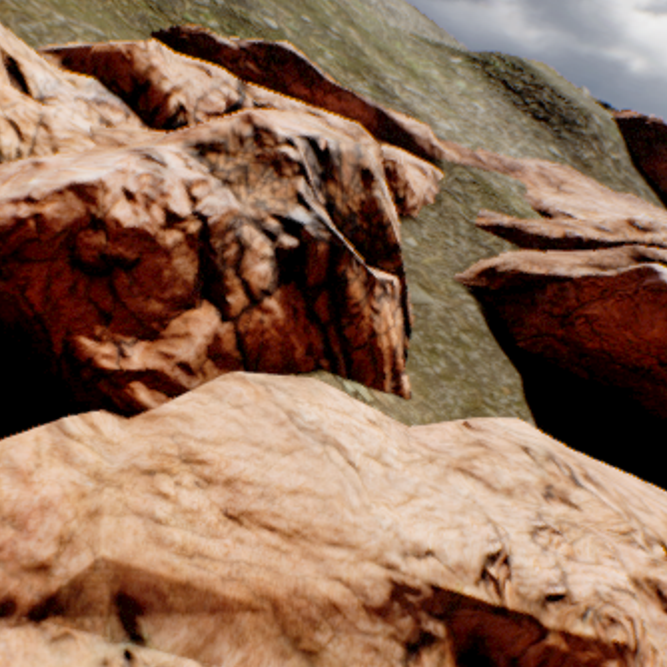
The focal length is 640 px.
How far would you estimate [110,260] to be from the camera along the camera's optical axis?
1463 cm

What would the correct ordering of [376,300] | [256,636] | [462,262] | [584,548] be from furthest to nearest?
1. [462,262]
2. [376,300]
3. [584,548]
4. [256,636]

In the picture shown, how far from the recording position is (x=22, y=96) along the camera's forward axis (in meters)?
19.8

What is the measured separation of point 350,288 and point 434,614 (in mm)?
9694

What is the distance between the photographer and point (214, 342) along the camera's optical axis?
51.6 feet

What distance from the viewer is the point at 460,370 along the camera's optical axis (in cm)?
2578

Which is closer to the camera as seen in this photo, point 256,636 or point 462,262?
point 256,636

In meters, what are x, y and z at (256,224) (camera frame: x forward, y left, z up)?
(17.65, 2.19, 2.90)

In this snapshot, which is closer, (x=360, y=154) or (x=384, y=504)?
(x=384, y=504)

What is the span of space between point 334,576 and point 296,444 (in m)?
3.10

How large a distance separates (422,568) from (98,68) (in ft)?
75.6

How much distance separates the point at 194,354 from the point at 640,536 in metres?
12.5

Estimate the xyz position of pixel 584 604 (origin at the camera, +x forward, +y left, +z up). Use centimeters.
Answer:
(1334, -505, -559)

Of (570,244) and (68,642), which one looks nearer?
(68,642)

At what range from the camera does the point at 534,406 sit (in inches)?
1030

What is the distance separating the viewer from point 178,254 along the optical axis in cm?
1580

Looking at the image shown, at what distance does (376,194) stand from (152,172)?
868 cm

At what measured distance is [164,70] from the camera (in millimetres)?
26358

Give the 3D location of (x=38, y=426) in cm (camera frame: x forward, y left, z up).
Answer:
(1397, 686, -216)

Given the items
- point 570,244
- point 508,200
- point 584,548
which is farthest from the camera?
point 508,200

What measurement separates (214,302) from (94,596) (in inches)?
312

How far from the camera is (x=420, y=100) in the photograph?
50.0 meters

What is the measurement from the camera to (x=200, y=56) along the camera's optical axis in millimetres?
36723
